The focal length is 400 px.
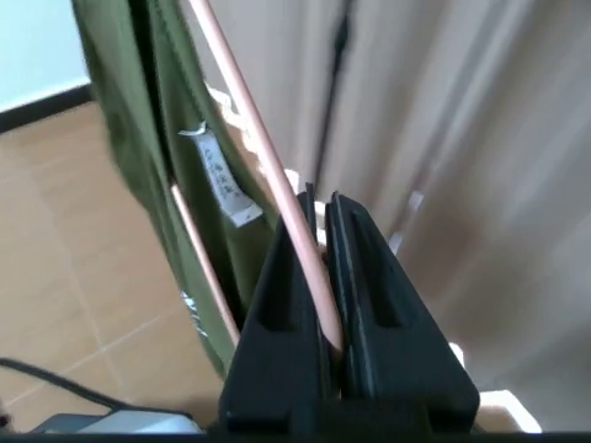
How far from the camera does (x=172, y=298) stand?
1.183m

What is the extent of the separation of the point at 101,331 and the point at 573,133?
3.958ft

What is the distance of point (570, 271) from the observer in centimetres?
68.8

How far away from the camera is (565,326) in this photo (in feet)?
2.545

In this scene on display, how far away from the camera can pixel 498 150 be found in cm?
65.2

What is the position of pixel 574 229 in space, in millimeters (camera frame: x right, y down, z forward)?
(427, 12, 607)

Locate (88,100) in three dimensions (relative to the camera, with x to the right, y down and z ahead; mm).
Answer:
(-903, -528, 1724)

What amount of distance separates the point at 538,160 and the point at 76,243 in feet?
4.281

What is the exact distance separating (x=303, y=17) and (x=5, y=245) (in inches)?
46.44

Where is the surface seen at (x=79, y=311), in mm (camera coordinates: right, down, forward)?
(-643, 270, 1176)

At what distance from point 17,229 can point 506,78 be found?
1465 millimetres

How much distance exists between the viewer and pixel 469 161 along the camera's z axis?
27.78 inches

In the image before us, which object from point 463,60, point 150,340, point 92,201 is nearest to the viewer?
point 463,60

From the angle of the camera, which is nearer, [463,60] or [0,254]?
[463,60]

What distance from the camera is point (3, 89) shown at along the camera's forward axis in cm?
149.9

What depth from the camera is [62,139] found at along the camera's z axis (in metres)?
1.562

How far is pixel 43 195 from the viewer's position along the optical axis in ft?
4.621

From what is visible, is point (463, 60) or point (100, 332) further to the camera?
point (100, 332)

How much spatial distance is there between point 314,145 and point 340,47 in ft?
1.044

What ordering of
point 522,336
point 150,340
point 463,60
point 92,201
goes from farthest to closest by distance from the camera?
point 92,201
point 150,340
point 522,336
point 463,60

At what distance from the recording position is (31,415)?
3.327 ft

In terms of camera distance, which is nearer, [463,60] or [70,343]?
[463,60]

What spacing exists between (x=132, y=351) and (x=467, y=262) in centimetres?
91.3
